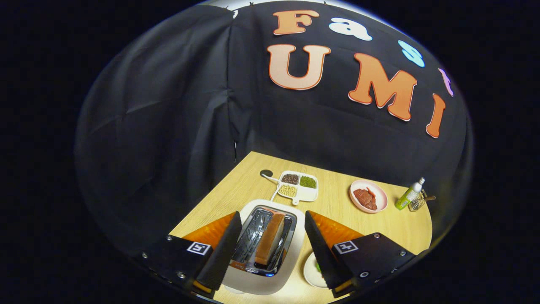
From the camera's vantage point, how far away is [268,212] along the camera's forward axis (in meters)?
0.23

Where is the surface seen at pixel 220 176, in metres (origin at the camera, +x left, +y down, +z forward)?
(0.384, 0.153, 0.935)

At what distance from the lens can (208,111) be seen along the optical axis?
27.11 inches

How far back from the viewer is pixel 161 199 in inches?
22.45

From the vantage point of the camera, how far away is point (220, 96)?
2.326 feet

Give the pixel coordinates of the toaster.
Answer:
(265, 244)

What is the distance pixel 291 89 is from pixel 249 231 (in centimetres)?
71.7

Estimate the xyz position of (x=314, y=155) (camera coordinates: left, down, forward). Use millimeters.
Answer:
(-232, -13, 776)

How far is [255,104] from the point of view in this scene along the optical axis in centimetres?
78.9

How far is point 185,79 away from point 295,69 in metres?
0.57

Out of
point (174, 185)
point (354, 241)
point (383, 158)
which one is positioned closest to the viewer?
point (354, 241)

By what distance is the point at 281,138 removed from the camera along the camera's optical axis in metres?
0.82

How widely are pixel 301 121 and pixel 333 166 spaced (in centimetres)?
34.2

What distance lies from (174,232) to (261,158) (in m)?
0.55

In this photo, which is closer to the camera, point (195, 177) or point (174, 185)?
point (174, 185)

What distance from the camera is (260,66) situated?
0.63m

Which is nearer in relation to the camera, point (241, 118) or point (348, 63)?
point (348, 63)

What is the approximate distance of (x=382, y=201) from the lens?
0.44m
